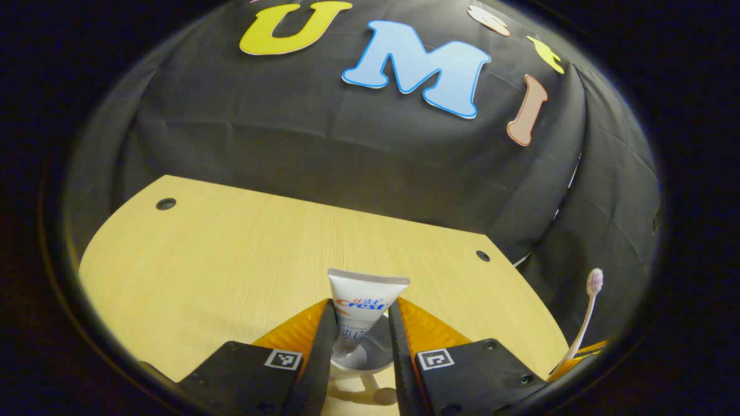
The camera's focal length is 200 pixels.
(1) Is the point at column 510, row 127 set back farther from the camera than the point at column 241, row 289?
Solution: yes
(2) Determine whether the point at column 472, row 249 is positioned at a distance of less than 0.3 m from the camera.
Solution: no
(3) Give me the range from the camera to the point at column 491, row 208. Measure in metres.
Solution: I'd say 0.621 m.
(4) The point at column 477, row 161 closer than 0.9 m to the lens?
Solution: yes
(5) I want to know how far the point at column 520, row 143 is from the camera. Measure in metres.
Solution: 0.498 m, roughly.
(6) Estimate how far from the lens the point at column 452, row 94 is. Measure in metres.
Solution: Roughly 0.467 m.
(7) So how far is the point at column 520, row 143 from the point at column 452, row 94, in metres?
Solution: About 0.294 m, straight-line.
